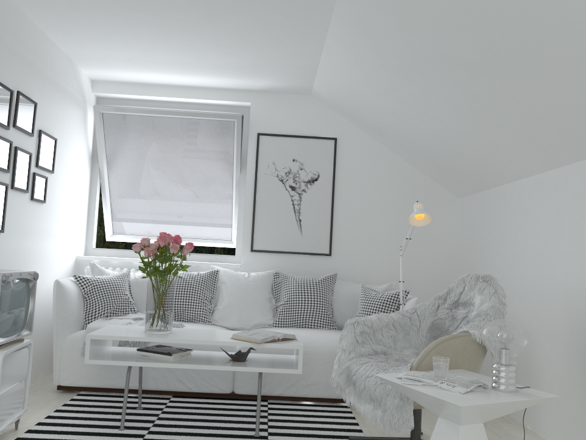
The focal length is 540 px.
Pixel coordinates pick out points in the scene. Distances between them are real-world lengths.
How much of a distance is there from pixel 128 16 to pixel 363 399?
2.73m

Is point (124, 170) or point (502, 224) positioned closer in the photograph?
point (502, 224)

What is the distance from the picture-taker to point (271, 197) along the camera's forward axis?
4844mm

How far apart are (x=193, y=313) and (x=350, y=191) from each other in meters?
1.77

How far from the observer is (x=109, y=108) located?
4.71 meters

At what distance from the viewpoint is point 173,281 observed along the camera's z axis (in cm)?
323

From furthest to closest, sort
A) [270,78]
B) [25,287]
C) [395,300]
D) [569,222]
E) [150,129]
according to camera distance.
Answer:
1. [150,129]
2. [270,78]
3. [395,300]
4. [569,222]
5. [25,287]

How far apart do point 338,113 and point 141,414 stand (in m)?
3.01

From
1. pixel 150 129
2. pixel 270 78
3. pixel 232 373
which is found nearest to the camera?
pixel 232 373

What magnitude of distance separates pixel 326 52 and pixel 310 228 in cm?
160

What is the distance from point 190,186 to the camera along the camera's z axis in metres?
5.07

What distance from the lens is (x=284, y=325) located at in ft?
13.7

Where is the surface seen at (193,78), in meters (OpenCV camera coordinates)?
(-0.85, -1.21, 4.64)

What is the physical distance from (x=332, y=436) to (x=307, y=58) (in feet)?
8.61

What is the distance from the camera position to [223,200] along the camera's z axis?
16.9ft

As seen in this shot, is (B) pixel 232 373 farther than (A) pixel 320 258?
No

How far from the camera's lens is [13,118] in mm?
3406

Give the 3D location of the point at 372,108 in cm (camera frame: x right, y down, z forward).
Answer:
(63, -88, 428)

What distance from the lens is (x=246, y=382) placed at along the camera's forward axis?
3673 millimetres

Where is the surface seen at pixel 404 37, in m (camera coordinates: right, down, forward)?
(0.62, -1.01, 3.02)

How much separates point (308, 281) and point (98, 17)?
243 centimetres

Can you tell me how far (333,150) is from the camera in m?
4.90

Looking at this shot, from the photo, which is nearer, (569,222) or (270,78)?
(569,222)
